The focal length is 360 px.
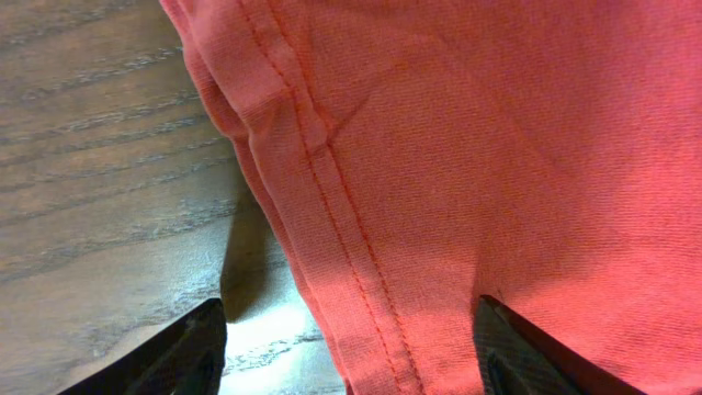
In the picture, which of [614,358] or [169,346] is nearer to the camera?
[169,346]

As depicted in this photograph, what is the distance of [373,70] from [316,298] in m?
0.06

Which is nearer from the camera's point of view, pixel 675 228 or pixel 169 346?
pixel 169 346

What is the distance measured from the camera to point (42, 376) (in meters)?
0.11

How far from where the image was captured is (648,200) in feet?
0.29

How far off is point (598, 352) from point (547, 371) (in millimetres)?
58

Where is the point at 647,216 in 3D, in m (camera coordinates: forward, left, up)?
(0.090, -0.077, -0.005)

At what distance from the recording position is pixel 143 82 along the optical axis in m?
0.08

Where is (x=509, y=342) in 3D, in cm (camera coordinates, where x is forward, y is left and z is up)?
(7.3, -3.3, -3.0)

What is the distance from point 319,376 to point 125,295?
6.1cm

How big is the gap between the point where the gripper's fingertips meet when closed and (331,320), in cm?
0.7

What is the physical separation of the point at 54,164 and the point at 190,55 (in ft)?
0.15

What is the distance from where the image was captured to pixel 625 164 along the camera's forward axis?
86mm

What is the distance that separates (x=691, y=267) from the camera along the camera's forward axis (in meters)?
0.09

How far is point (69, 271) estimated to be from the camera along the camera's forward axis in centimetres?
9.7

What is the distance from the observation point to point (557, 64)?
0.263 feet

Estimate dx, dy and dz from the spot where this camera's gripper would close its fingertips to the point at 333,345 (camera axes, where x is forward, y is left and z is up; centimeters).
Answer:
(0.9, 0.4, -0.9)

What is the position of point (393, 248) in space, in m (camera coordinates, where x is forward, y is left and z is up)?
(0.094, -0.012, -0.014)

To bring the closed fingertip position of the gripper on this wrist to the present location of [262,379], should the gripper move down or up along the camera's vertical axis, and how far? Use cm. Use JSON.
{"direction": "down", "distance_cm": 2.1}

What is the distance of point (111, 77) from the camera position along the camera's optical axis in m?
0.08

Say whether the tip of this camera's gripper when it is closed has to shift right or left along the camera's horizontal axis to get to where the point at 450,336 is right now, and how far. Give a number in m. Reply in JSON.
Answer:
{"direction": "right", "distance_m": 0.030}

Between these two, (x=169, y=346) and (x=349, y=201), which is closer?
(x=169, y=346)

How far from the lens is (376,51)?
80 millimetres

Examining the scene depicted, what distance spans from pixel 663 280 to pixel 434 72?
84mm
